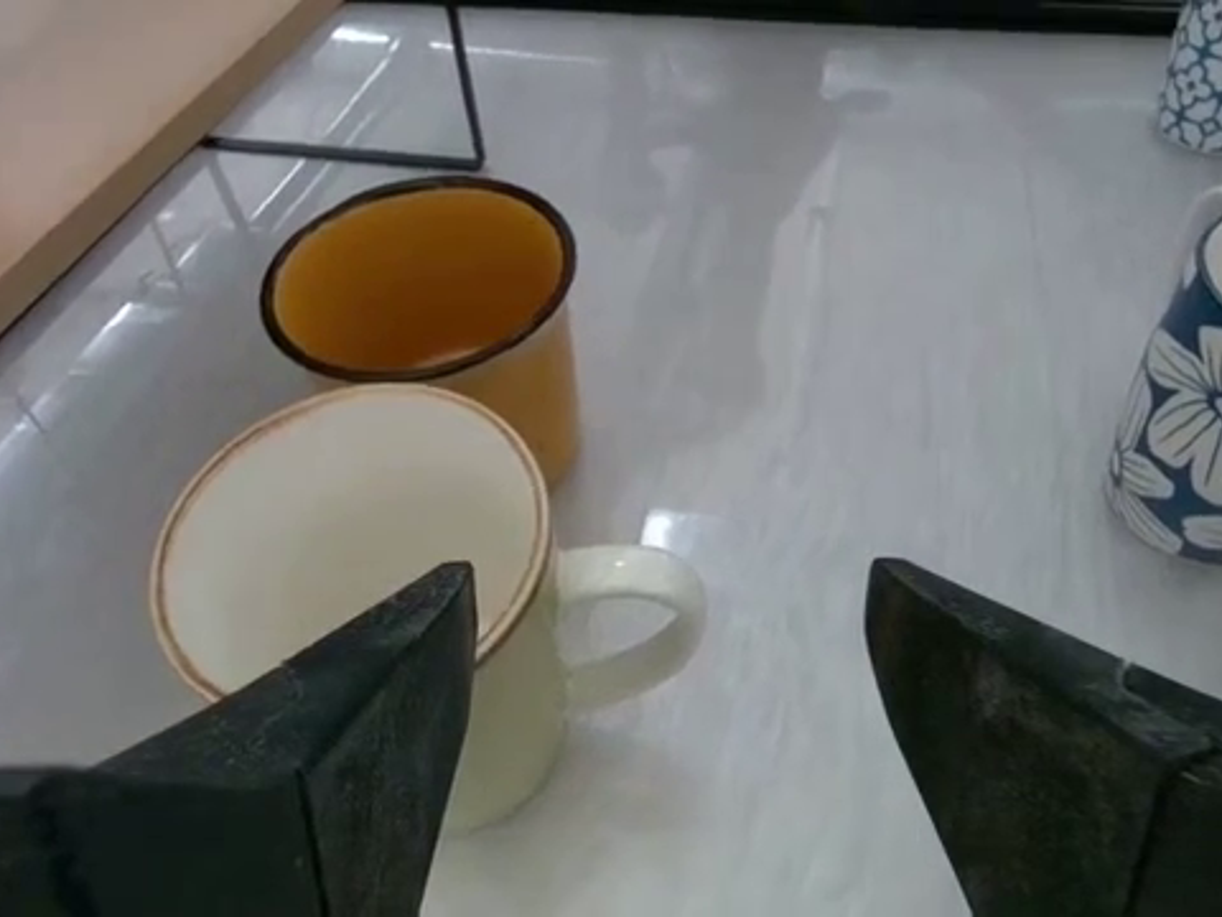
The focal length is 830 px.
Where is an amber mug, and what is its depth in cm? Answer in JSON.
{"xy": [423, 291], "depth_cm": 35.0}
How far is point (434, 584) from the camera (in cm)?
9.8
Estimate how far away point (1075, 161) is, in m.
0.478
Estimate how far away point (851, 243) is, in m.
0.444
